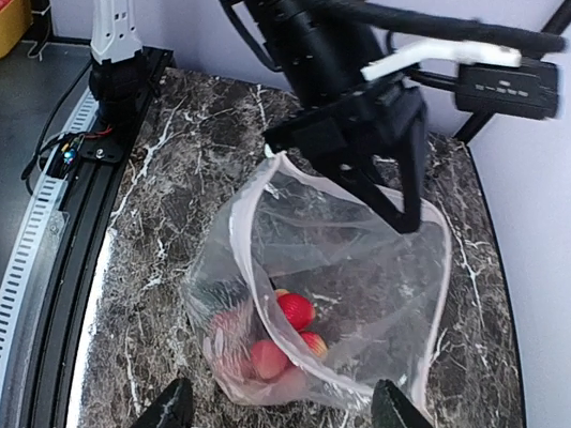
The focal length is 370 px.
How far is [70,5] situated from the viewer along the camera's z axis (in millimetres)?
572

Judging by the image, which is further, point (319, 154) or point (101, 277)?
point (101, 277)

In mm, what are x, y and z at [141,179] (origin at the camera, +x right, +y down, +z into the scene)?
(-216, -52, 522)

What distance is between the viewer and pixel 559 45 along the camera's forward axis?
0.357 feet

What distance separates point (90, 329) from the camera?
395mm

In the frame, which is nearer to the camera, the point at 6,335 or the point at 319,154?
the point at 319,154

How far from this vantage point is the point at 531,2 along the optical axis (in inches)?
21.28

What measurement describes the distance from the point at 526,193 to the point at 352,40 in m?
0.66

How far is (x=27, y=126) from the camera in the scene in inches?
19.82

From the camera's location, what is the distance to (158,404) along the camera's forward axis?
75mm

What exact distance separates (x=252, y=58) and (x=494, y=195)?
0.61m

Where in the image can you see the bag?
(324,287)

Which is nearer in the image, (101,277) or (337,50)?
(337,50)

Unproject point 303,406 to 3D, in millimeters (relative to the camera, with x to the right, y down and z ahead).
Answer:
(24, 244, 423)

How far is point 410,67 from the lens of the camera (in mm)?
164

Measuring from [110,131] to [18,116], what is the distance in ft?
0.62

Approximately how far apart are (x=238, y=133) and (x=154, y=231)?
0.23 metres

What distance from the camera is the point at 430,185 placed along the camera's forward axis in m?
0.70
